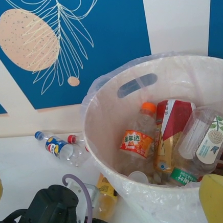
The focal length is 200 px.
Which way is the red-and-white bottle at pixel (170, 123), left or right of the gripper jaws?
That's right.
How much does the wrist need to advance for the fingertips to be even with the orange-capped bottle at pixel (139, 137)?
That'd be 257 millimetres.
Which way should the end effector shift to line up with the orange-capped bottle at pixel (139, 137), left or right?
Right, that's it.
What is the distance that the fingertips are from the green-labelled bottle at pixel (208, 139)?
approx 283 millimetres
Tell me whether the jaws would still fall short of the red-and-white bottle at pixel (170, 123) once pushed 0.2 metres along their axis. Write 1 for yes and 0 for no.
1
